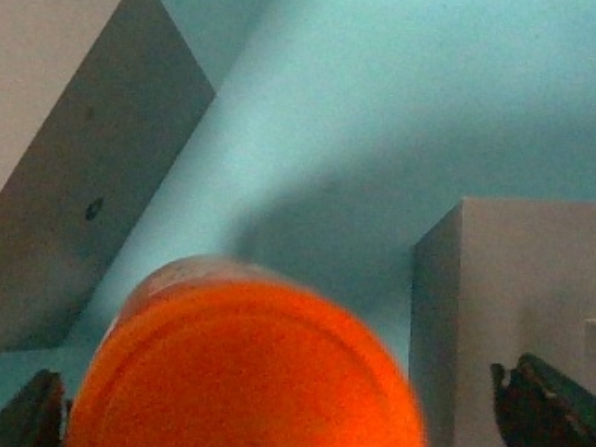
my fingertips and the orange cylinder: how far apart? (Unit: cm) 1.5
